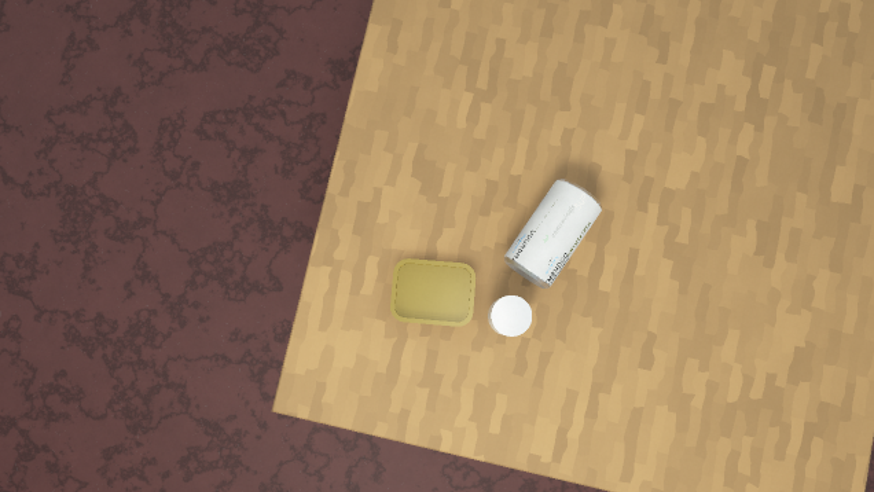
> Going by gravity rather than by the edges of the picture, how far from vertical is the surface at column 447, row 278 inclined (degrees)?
90 deg
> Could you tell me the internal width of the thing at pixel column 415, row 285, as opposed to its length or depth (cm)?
6.7 centimetres
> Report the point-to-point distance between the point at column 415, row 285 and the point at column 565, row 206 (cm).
20.8 centimetres
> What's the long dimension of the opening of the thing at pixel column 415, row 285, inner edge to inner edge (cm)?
9.1 centimetres
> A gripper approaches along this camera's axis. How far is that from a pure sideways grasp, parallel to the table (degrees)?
85 deg
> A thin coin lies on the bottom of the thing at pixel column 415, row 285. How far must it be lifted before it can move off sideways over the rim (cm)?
0.8 centimetres
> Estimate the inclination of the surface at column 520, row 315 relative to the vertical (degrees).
90 deg
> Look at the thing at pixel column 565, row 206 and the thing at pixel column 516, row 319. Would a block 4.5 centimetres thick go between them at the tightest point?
nope
